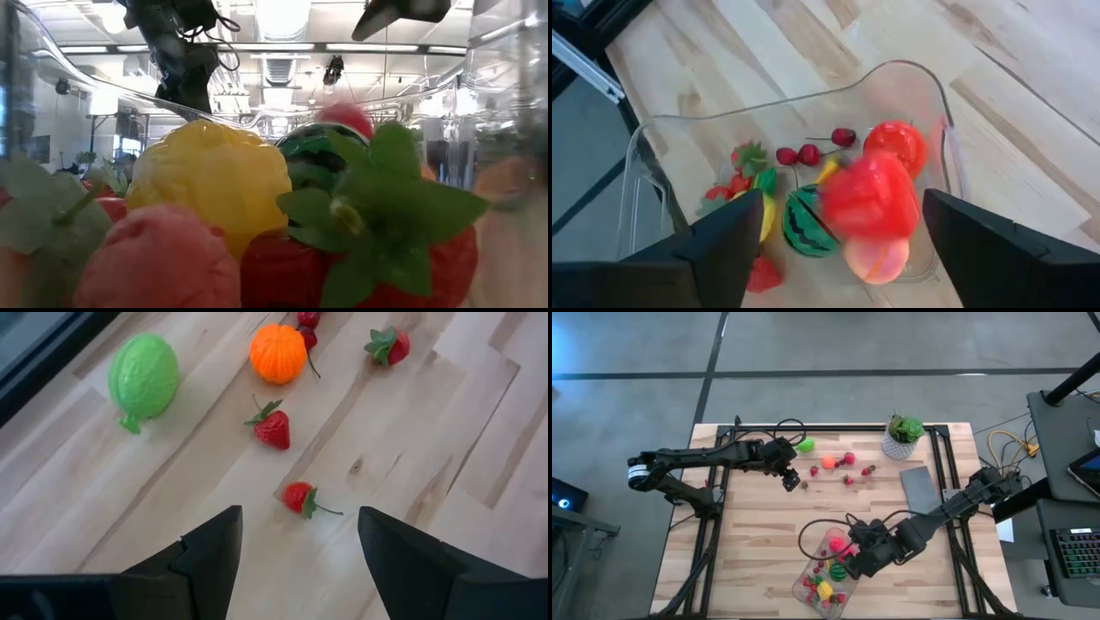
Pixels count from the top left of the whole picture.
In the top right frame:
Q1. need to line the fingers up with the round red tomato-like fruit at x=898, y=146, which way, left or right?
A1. Easy: right.

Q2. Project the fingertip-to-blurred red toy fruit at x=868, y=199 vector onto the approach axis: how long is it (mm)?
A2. Something like 72 millimetres.

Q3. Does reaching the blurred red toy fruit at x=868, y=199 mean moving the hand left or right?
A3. That's right.

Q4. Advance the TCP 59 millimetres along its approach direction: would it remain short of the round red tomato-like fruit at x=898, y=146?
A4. Yes.

